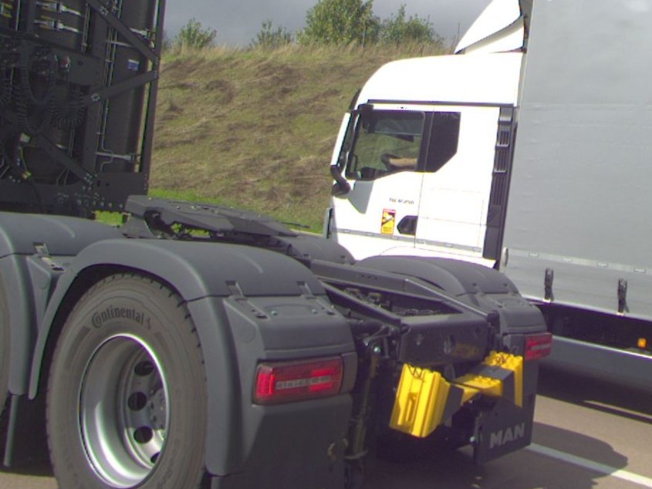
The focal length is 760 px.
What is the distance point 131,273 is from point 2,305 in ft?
4.20

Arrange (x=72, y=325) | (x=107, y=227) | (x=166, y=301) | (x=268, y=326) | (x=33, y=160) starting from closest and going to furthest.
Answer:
(x=268, y=326) < (x=166, y=301) < (x=72, y=325) < (x=33, y=160) < (x=107, y=227)

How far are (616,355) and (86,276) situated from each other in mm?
2295

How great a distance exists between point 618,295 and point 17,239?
12.4ft

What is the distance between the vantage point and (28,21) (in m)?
5.22

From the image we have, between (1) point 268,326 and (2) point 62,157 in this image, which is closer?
(1) point 268,326

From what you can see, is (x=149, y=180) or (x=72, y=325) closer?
(x=72, y=325)

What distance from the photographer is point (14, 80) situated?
517 cm

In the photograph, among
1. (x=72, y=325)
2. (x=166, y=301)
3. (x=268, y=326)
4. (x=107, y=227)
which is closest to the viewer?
(x=268, y=326)

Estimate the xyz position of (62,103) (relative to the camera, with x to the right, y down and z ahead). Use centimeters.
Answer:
(-166, -89, 537)

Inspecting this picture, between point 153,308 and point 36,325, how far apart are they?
82 cm

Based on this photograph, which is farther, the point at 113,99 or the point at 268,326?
the point at 113,99

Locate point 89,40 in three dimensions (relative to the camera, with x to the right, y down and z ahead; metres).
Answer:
(-1.53, -1.33, 5.48)

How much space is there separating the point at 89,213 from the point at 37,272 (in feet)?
6.07

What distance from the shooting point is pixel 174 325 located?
3.09 meters

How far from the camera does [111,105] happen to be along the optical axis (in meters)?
5.92

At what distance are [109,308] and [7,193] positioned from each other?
7.43ft

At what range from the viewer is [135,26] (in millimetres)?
5844

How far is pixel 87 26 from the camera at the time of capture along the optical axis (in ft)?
19.1

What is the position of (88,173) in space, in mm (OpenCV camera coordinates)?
(-1543, -462, 5525)

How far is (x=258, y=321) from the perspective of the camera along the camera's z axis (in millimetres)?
3112

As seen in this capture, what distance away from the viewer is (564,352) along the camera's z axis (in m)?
3.61

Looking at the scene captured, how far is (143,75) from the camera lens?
19.1 ft
